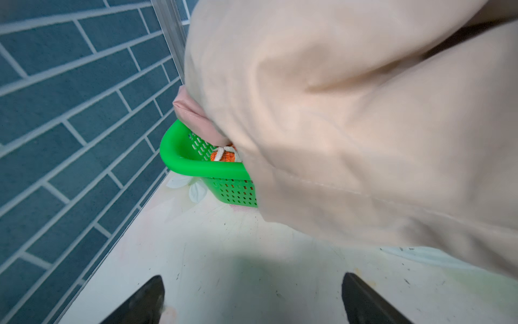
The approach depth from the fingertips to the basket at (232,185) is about 4.5 inches.
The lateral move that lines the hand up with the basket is 0.8 inches to the left.
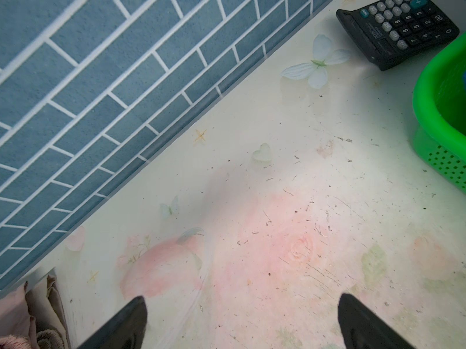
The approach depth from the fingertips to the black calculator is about 12.0 inches.
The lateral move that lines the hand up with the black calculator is 9.3 inches to the right.
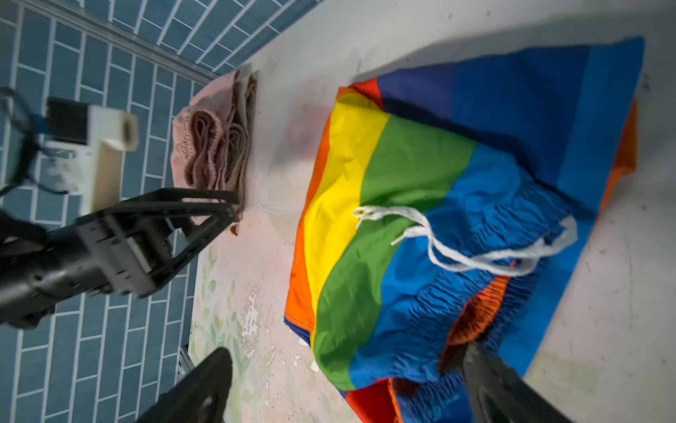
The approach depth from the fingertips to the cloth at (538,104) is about 3.7 inches.
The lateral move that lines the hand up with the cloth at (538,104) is 4.7 inches to the right.
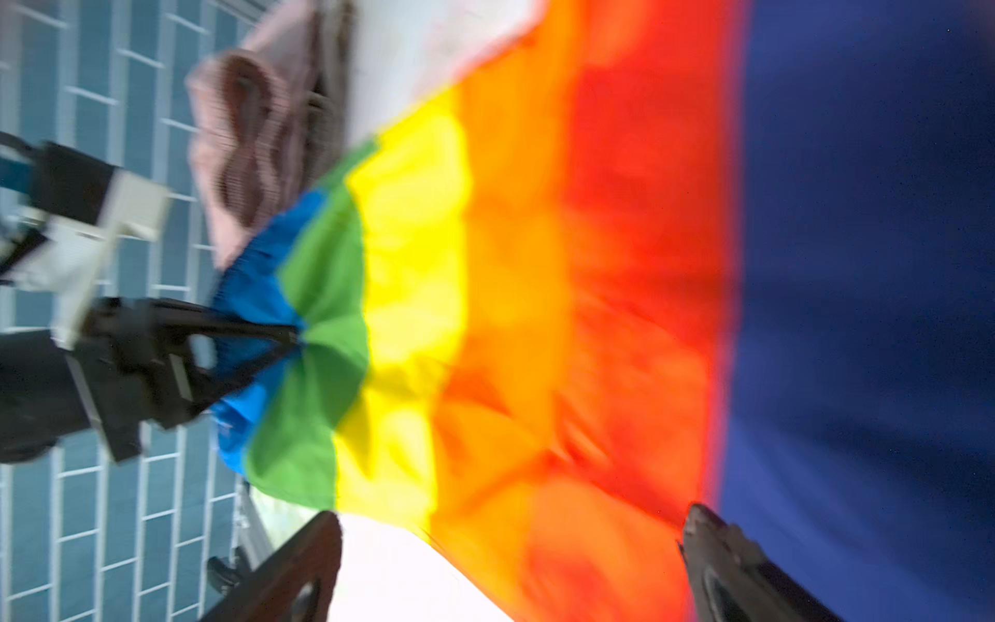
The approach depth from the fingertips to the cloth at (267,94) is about 12.9 inches.
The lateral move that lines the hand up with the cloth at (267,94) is 8.7 inches to the left.
